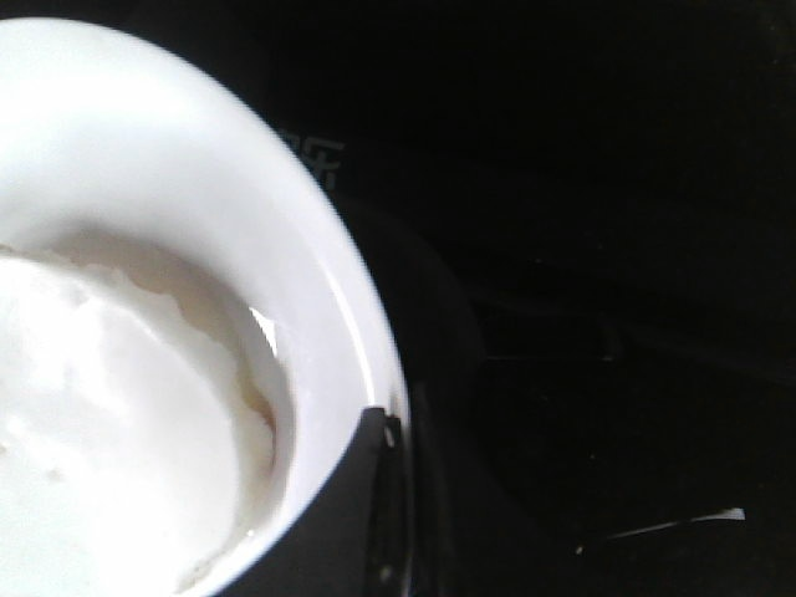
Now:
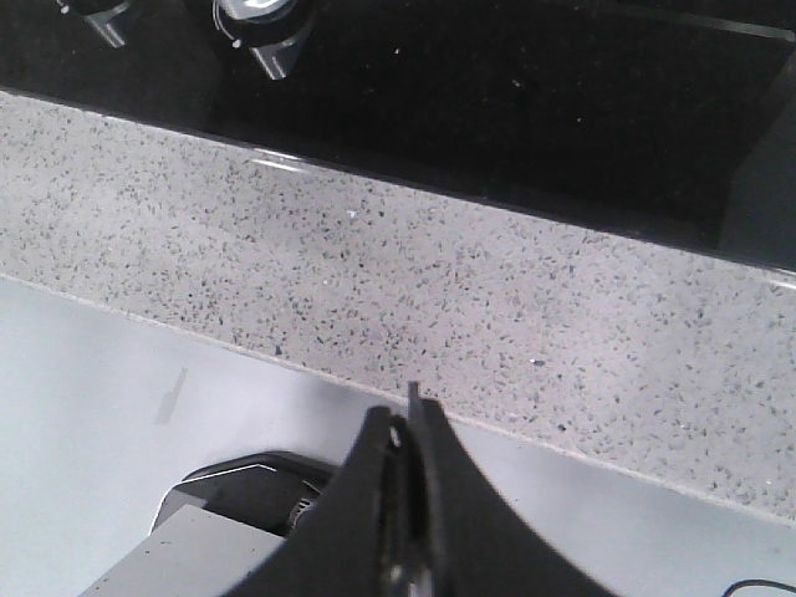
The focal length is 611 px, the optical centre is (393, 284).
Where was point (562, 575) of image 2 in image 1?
on the gripper
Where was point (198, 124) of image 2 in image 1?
out of view
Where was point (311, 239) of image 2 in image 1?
out of view
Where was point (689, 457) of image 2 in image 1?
out of view
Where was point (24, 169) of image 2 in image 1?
out of view
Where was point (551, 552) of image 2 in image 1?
on the gripper
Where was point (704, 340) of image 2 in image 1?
out of view
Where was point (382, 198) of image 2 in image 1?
out of view
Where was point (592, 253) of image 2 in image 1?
out of view
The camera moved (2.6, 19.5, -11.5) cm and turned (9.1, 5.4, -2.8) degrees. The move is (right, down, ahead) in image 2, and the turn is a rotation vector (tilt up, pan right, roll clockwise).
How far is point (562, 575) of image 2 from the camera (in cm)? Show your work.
Match in image 1: it moves with the camera, so can't triangulate
Estimated depth ≈ 6.3 cm
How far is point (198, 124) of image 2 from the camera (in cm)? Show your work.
Match in image 1: out of view, so can't triangulate
Estimated depth ≈ 27.9 cm
